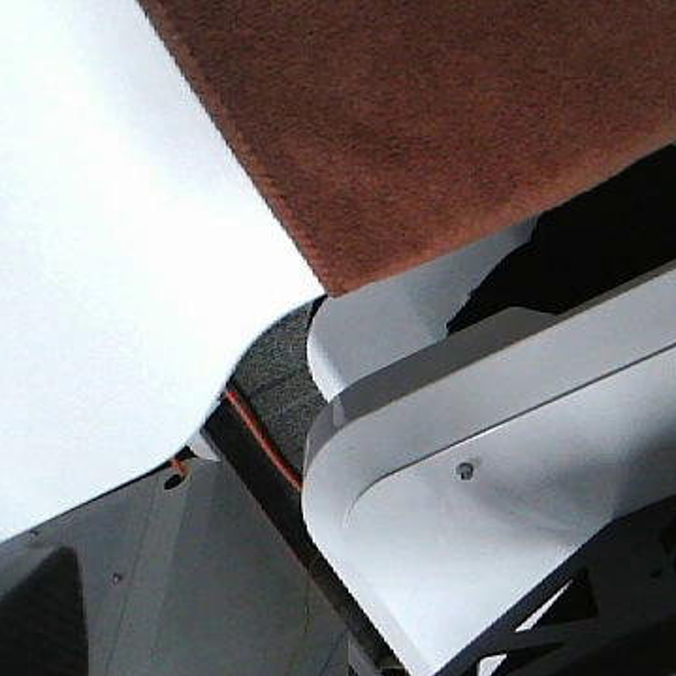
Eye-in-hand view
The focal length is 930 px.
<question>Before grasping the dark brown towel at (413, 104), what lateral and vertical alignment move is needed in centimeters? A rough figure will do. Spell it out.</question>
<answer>One centimetre to the right and five centimetres up.</answer>
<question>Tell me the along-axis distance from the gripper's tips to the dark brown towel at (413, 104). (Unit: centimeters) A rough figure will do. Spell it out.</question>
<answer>Twelve centimetres.</answer>
